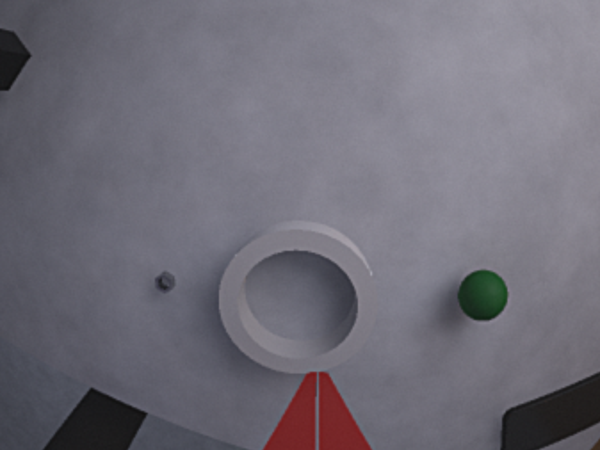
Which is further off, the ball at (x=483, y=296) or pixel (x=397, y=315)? pixel (x=397, y=315)
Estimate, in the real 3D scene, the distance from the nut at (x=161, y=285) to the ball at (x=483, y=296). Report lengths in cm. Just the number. 21.9
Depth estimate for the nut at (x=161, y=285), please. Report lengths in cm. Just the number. 25.4
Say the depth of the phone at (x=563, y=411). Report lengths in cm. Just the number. 26.1
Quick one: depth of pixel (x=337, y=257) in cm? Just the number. 22.1
